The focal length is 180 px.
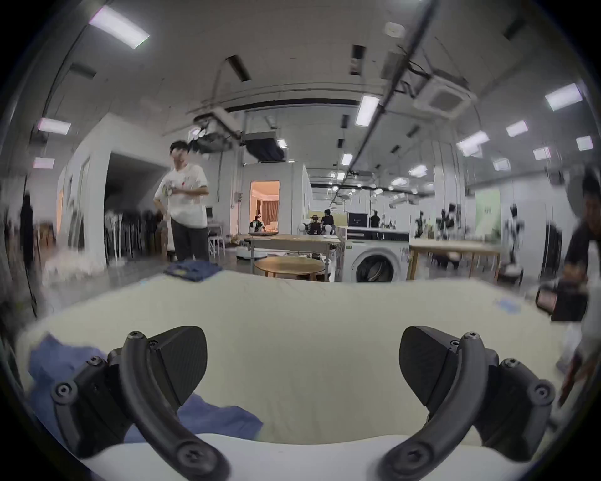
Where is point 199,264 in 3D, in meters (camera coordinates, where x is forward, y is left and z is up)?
(0.887, 0.564, -0.133)

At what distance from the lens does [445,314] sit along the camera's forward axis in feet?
1.624

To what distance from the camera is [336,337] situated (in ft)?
1.416

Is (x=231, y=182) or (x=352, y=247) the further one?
(x=231, y=182)

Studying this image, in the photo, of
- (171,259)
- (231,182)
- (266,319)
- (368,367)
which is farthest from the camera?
(231,182)

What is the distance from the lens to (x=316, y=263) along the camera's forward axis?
1.963 metres

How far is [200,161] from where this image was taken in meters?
4.871

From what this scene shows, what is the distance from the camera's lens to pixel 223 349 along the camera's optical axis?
1.111 feet

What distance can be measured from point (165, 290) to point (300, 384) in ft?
2.124

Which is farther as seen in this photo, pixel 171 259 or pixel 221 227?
pixel 221 227

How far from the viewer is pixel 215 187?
5.650 m

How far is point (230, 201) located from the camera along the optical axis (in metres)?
5.666

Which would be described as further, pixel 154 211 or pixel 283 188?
pixel 283 188

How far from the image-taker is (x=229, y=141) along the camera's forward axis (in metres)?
5.243

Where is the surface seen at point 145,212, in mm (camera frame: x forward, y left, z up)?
(3331, 3894, 717)

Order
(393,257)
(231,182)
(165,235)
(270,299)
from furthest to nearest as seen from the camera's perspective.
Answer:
(231,182), (165,235), (393,257), (270,299)

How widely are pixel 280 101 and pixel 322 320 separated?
4.390 m

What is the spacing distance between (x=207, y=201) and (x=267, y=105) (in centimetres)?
364.6

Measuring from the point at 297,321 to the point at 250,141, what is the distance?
5522mm

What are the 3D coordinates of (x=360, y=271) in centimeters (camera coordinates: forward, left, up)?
(144.1, -50.4, -25.4)

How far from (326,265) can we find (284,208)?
4.847m

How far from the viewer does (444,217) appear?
3678mm

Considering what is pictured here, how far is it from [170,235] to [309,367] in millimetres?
5047
